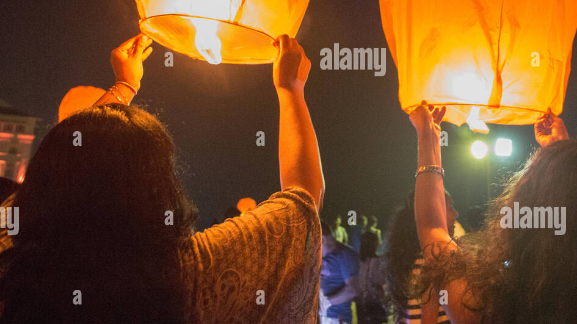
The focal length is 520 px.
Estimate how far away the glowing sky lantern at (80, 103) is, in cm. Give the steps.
Edges: (58, 114), (106, 91)
Real size ≈ 30.6 cm
Size in the image = √((106 - 58)² + (114 - 91)²) = 53 px
Depth = focal length × real size / size in the image = 520 × 30.6 / 53 = 300.2 cm
